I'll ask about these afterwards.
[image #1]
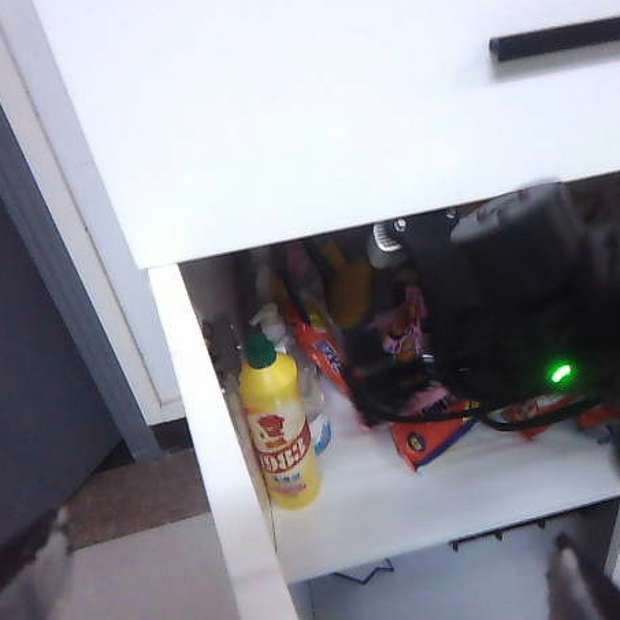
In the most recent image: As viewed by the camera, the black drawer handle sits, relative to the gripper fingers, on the right.
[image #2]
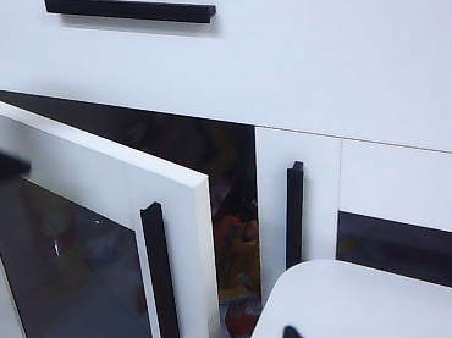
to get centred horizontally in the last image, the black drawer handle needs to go right.
